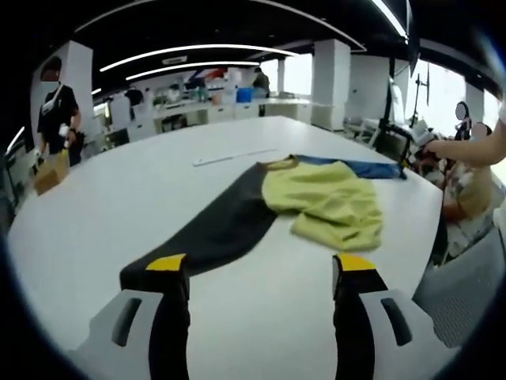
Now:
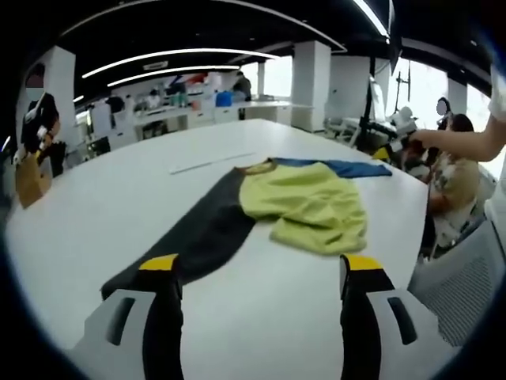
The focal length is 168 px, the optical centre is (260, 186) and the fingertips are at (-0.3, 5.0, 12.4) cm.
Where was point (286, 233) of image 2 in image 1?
[306, 228]
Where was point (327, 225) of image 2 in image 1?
[346, 222]
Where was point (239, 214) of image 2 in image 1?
[261, 207]
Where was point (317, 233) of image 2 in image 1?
[335, 230]
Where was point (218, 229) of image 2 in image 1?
[240, 221]
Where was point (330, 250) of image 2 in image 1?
[347, 246]
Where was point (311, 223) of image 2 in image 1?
[330, 220]
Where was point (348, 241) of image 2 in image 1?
[364, 239]
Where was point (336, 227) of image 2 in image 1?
[354, 225]
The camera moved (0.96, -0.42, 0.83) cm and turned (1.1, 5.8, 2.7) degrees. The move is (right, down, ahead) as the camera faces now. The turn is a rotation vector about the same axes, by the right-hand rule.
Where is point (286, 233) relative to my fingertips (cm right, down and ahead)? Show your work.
Same point in image 1: (306, 228)
Lens distortion: small
Without the rotation = (306, 228) rotated by (-1.1, -5.8, -2.7) degrees = (290, 229)
Disparity in x = 290 - 286 = 4 px, too small to triangulate
Depth by eye ≈ 25.5 cm
Right of the camera ≈ 4.2 cm
Down from the camera ≈ 7.5 cm
Offset = (right, down, depth) - fingertips = (4.2, 7.5, 25.5) - (-0.3, 5.0, 12.4) = (4.5, 2.5, 13.1) cm
Between the fingers? no
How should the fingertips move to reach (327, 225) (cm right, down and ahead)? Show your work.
Same point in image 1: (346, 222)
Lens distortion: too large to triangulate
Depth by eye ≈ 25.7 cm
Right of the camera ≈ 11.2 cm
Down from the camera ≈ 6.4 cm
Offset = (right, down, depth) - fingertips = (11.2, 6.4, 25.7) - (-0.3, 5.0, 12.4) = (11.5, 1.4, 13.3) cm
Between the fingers? no
